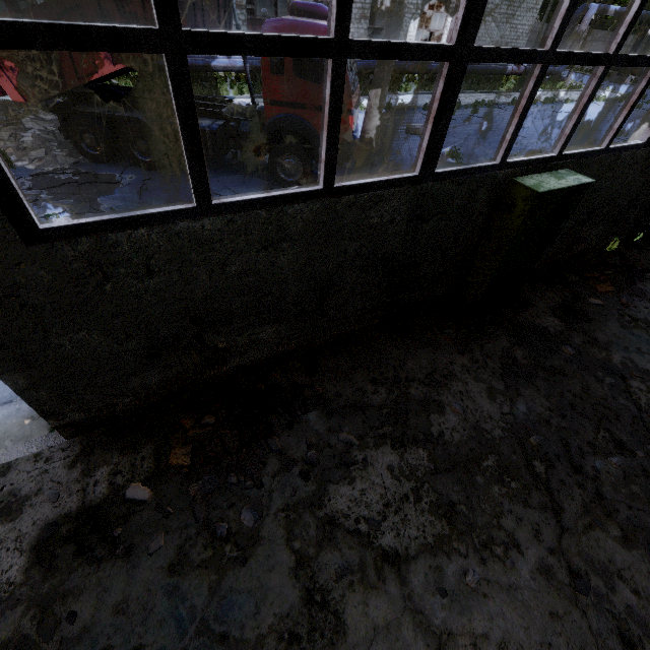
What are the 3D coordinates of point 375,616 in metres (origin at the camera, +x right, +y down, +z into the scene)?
(0.48, 2.81, 3.13)

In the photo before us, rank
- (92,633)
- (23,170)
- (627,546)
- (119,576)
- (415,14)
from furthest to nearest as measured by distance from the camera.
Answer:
1. (415,14)
2. (23,170)
3. (627,546)
4. (119,576)
5. (92,633)

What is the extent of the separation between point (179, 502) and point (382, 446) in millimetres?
2528

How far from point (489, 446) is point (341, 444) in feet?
6.66

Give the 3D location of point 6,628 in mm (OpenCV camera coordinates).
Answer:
(-2820, 2685, 2879)

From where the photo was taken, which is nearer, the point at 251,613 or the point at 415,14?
the point at 251,613

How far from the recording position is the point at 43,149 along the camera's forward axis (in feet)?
32.2

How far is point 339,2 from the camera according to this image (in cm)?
244

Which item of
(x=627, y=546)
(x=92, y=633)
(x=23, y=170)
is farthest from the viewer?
(x=23, y=170)

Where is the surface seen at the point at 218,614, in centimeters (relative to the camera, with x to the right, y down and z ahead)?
(-100, 272, 305)

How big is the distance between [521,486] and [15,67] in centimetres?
1404

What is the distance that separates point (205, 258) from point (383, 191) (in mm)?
2140

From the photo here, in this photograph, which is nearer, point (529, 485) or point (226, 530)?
point (226, 530)

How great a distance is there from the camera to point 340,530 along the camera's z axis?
11.8 feet

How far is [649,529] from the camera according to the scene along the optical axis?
3.87m

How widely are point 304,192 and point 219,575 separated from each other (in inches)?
156

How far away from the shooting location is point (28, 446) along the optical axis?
13.0 ft

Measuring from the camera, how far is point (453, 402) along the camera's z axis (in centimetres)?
486

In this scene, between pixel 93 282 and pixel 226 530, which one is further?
pixel 226 530

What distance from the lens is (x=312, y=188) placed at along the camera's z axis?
11.1ft

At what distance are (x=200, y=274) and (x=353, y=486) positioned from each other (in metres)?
3.03

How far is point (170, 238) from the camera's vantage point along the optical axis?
9.76 ft

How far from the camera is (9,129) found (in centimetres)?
973
